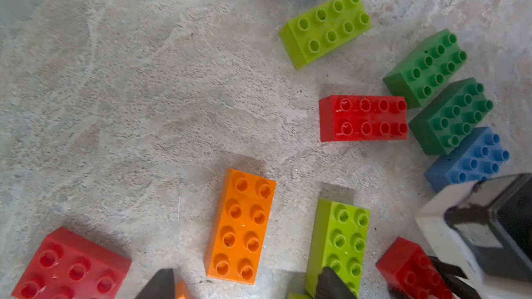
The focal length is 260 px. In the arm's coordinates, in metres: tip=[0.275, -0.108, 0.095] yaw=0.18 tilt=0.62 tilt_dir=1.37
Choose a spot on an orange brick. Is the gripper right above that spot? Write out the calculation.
Orange brick: at (240, 227)
Where the gripper would land: (217, 228)
Offset right in the picture: about 0.014 m
Offset up in the picture: about 0.000 m
Picture right, in the arm's axes = (cos(yaw), sin(yaw)) = (cos(0.18), sin(0.18)) = (0.984, 0.179)
Picture up, in the arm's axes = (-sin(yaw), cos(yaw)) = (-0.179, 0.984)
Move = offset right * picture right + offset up * picture up = 0.014 * (0.984, 0.179) + 0.000 * (-0.179, 0.984) = (0.014, 0.003) m
Target = tip + move = (0.275, -0.108) + (0.014, 0.003) = (0.289, -0.105) m
Length of the move = sqrt(0.014^2 + 0.003^2) = 0.014 m
Lined up (within 0.02 m)? 0.014 < 0.02, so yes
